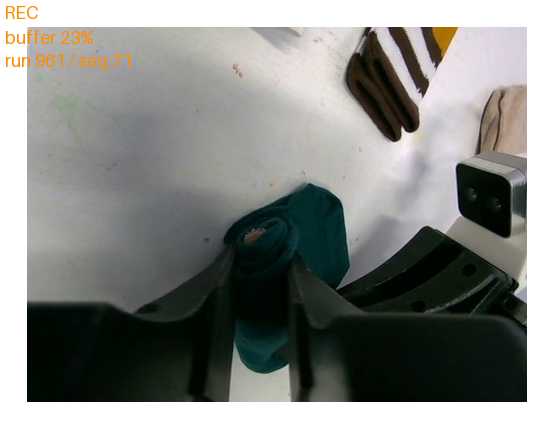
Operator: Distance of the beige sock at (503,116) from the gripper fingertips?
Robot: About 31 centimeters straight-line.
